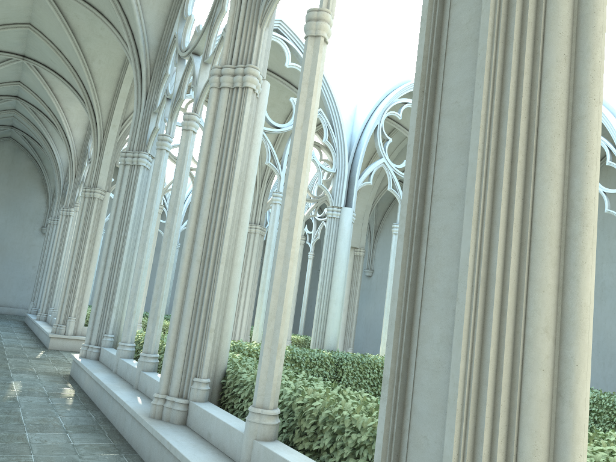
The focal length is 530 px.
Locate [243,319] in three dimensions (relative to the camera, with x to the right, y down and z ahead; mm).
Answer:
(-1869, 2548, 15422)

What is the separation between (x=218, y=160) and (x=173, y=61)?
5.20 metres

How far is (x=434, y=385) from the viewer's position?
228 cm

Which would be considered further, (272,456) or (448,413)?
(272,456)

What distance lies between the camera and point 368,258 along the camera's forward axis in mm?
24018

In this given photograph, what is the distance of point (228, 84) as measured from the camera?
5.72 metres

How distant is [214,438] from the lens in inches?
176

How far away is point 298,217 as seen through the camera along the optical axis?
4.20m

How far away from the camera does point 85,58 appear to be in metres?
13.0

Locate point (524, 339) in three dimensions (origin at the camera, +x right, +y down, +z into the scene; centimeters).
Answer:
(84, 42, 207)

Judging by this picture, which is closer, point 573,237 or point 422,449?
point 573,237

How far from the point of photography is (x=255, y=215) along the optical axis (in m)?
16.1

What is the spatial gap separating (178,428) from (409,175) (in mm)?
3554

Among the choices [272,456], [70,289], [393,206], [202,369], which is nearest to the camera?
[272,456]

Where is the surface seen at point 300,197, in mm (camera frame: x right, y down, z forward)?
(-60, -269, 4229)

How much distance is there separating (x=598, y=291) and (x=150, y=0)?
13508mm

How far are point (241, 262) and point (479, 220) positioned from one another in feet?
12.6

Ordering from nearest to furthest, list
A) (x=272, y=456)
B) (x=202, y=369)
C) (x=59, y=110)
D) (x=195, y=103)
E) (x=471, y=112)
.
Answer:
(x=471, y=112)
(x=272, y=456)
(x=202, y=369)
(x=195, y=103)
(x=59, y=110)

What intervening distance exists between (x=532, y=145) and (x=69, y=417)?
610cm

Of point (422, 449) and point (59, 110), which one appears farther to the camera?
point (59, 110)

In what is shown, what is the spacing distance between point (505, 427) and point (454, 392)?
22 centimetres

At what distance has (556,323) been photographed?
2.08m

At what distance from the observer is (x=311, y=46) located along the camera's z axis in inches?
175
